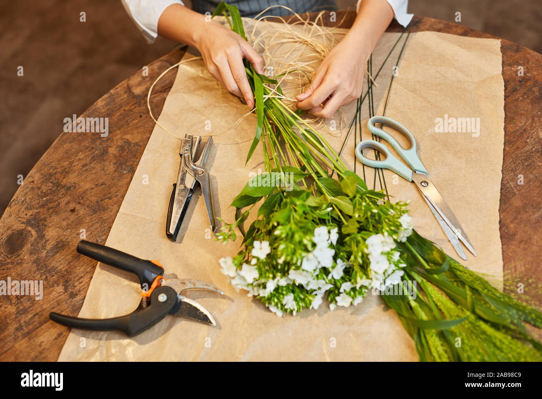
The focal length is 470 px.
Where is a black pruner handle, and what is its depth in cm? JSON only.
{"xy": [127, 320], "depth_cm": 49.7}
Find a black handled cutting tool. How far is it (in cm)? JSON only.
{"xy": [151, 295], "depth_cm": 50.8}
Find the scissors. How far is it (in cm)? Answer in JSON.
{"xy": [414, 177], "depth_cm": 57.7}
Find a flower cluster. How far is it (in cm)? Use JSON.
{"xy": [296, 274], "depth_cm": 46.3}
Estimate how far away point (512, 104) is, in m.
0.621
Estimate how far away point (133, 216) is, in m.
0.585
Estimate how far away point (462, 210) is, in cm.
55.5
